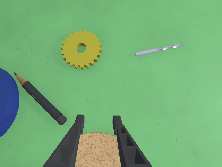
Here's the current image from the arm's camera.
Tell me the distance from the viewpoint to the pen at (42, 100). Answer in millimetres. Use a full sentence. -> Relative to the camera, the pen at (42, 100) sits at a depth of 180 millimetres.
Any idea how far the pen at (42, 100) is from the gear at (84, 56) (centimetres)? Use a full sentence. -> The pen at (42, 100) and the gear at (84, 56) sit about 7.5 centimetres from each other.
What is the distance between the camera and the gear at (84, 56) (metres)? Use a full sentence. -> The camera is separated from the gear at (84, 56) by 0.196 metres.
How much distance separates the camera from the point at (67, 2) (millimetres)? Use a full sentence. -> The range from the camera to the point at (67, 2) is 224 millimetres.
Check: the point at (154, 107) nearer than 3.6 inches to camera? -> no
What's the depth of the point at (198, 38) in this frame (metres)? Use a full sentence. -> From where the picture was taken, the point at (198, 38) is about 0.209 metres away.
